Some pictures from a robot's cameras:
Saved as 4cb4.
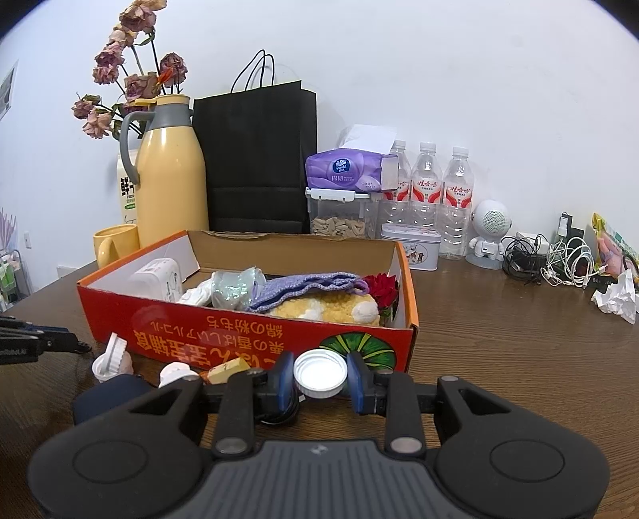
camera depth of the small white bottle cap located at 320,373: 12.3 centimeters.
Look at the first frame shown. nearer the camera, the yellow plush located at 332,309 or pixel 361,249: The yellow plush located at 332,309.
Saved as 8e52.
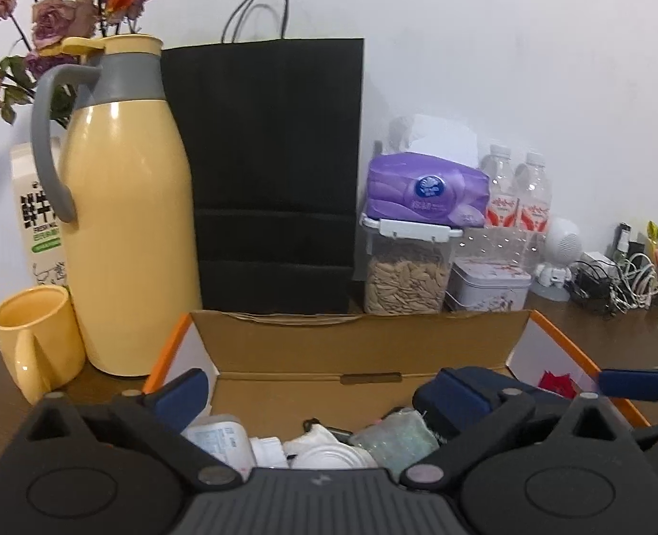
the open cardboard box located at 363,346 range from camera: 31.0 centimeters.
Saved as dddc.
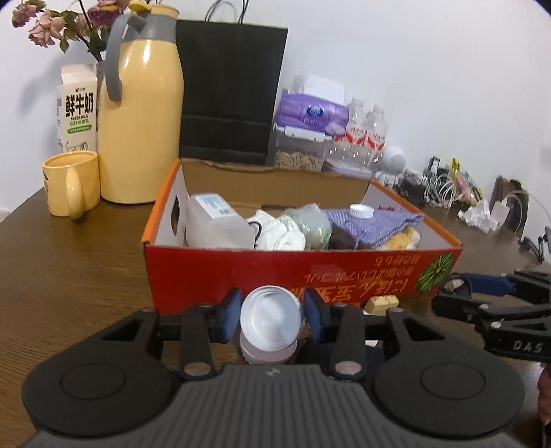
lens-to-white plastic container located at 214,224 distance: 21.0 centimeters.
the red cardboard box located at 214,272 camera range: 17.6 centimeters.
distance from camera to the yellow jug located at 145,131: 31.3 centimeters.
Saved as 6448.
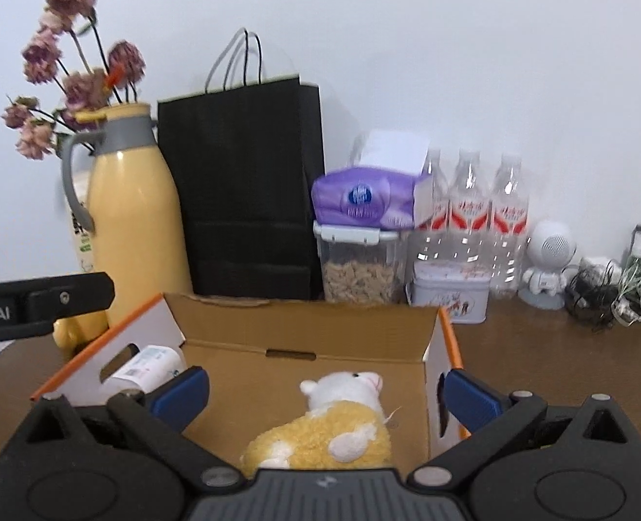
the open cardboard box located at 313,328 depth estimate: 39.1 centimeters.
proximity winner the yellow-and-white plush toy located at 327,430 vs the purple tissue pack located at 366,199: The yellow-and-white plush toy.
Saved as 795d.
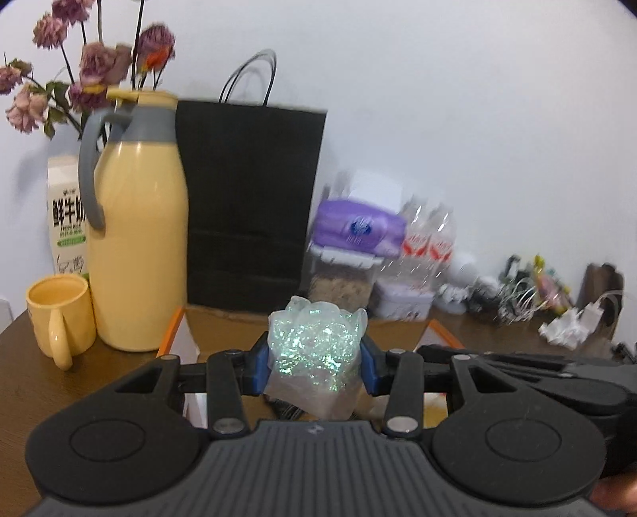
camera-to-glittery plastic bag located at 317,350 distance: 13.0 centimeters.
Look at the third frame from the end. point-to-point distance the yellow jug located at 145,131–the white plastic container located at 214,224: 21.6 centimeters.
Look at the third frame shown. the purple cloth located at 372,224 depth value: 27.1 centimeters.
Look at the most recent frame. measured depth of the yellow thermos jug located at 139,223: 27.9 centimeters.
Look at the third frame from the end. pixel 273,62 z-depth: 41.2 centimeters.
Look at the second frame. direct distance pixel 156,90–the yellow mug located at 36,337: 24.5 centimeters.
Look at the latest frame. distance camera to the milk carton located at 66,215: 32.0 centimeters.
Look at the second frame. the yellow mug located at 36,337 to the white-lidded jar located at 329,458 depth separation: 5.9 centimeters.
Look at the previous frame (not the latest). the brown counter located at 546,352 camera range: 37.6 centimeters.
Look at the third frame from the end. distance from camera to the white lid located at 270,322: 13.8 centimeters.
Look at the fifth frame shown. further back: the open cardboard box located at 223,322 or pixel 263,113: Pixel 263,113.
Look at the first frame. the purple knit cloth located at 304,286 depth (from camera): 23.4 centimeters.
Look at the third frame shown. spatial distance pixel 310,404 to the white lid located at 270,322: 9.3 centimeters.
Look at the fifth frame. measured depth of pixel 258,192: 42.6 centimeters.
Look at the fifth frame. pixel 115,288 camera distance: 28.8 centimeters.
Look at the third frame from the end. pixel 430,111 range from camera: 63.1 centimeters.
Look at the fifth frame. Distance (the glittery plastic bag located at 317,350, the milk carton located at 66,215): 43.2 centimeters.
